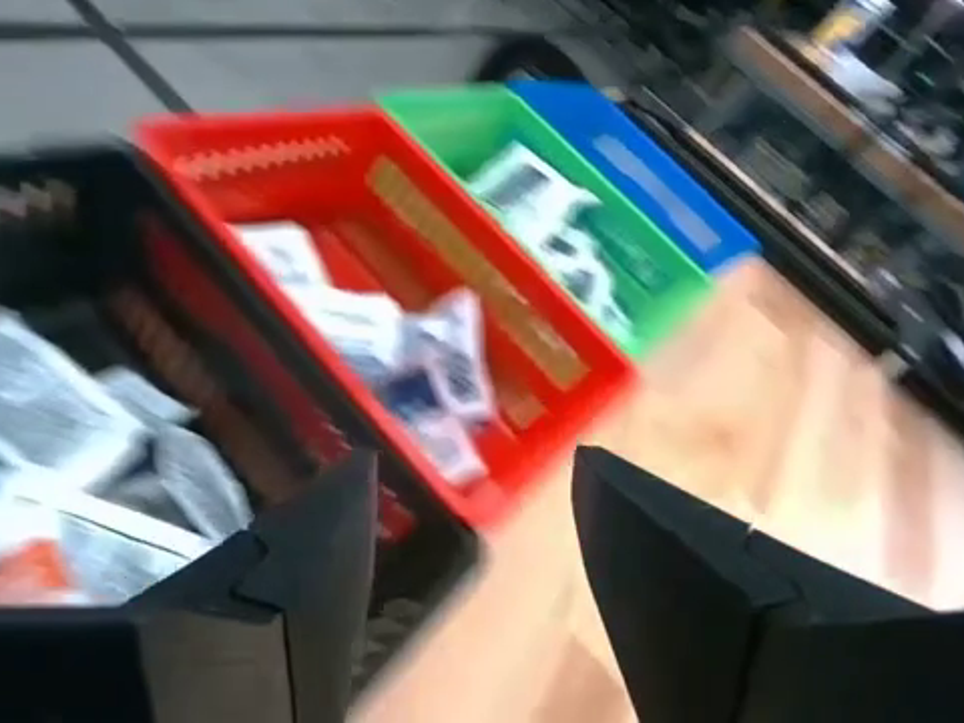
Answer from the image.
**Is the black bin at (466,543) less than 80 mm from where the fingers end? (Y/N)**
Y

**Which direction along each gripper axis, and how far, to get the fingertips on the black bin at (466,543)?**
right: 1 mm / down: 37 mm / forward: 36 mm

